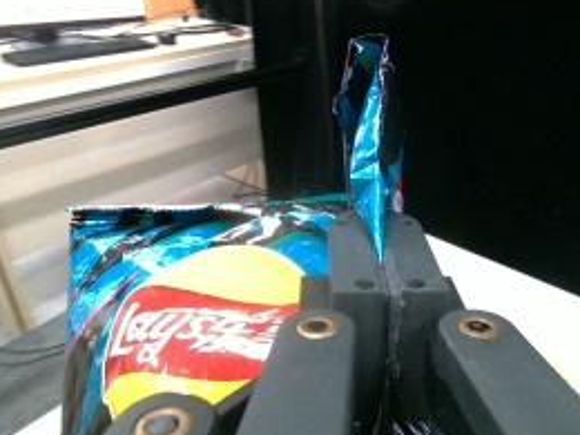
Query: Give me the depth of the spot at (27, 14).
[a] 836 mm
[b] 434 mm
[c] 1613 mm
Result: [c] 1613 mm
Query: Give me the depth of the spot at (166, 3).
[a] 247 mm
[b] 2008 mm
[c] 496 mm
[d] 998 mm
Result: [b] 2008 mm
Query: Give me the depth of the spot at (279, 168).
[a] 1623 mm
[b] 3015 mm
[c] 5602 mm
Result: [a] 1623 mm
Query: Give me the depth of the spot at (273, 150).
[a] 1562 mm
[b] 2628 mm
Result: [a] 1562 mm
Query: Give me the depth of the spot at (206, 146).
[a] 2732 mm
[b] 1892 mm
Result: [b] 1892 mm
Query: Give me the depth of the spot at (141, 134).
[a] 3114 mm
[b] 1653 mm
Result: [b] 1653 mm
